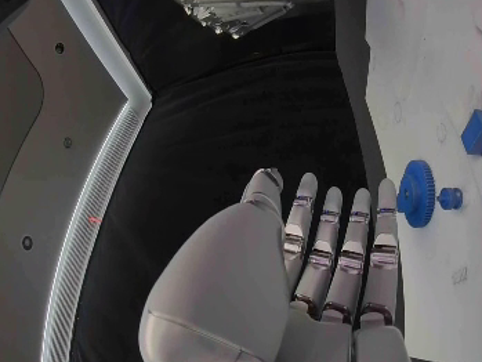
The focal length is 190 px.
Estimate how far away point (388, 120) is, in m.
0.203
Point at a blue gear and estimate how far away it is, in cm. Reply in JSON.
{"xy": [415, 201], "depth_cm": 13.4}
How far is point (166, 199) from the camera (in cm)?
102.3
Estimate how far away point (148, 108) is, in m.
1.631
